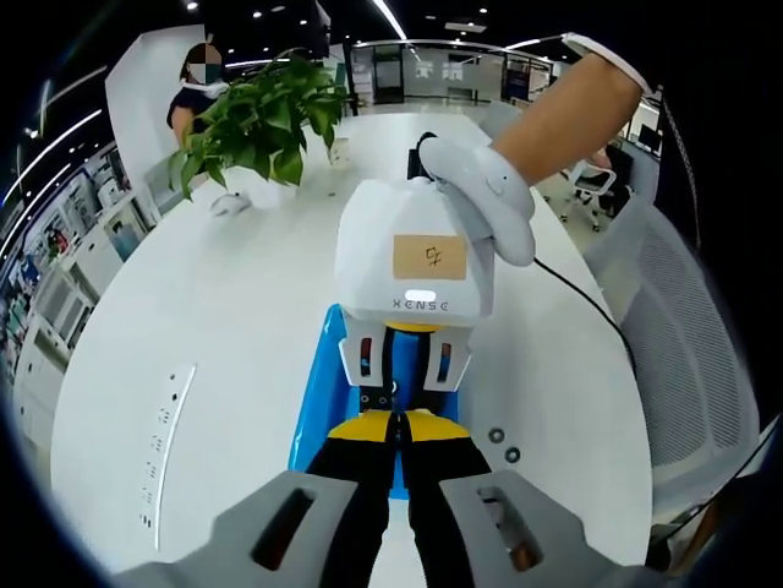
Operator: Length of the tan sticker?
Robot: 2.5 centimeters.
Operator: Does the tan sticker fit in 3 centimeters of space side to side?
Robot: Yes.
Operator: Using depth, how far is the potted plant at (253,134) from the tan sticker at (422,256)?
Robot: 43.7 centimeters.
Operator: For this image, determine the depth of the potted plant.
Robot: 32.9 centimeters.
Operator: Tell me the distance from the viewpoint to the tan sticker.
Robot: 8.9 centimeters.
